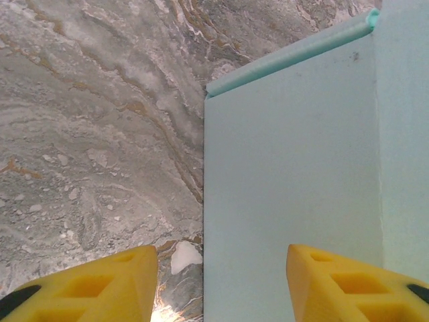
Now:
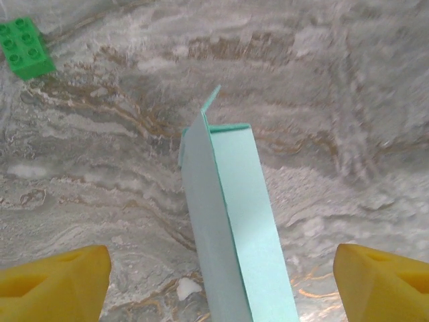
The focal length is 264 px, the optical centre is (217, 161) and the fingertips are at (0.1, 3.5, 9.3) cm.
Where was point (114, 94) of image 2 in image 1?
out of view
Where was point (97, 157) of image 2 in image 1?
[97, 7]
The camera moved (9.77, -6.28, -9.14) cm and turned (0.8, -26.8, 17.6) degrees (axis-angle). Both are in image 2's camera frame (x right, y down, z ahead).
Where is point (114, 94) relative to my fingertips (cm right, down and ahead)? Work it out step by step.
Match in image 1: out of view, so can't triangulate
Depth ≈ 26.0 cm
Right of the camera = (x − centre x) × depth / focal length = (114 − 217) × 26.0 / 264 = -10.1 cm
Down from the camera = (y − centre y) × depth / focal length = (94 − 161) × 26.0 / 264 = -6.6 cm
From the fingertips = (right, down, depth) − fingertips = (-10.1, -6.6, 26.0) − (0.1, 3.5, 9.3) = (-10.2, -10.1, 16.7) cm
Between the fingers? no
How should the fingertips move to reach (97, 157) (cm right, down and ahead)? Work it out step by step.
Match in image 1: (97, 7)
Lens distortion: small
With the camera's turn undone = (97, 7) rotated by (-0.8, 26.8, -17.6) degrees = (192, 50)
Disparity in y = 50 − 157 = -107 px
Pixels from centre = 50 − 161 = -111 px
Depth = (focal length × move down − pixels from centre × move ahead) / disparity = (264 × (-6.28) − (-111) × (-9.14)) / (-107) = (-1657.92 − 1014.54) / (-107) = -2672.46 / (-107) = 25.0 cm
Right of the camera ≈ -11.5 cm
Down from the camera ≈ -0.3 cm
From the fingertips = (right, down, depth) − fingertips = (-11.5, -0.3, 25.0) − (0.1, 3.5, 9.3) = (-11.6, -3.8, 15.7) cm
Between the fingers? no
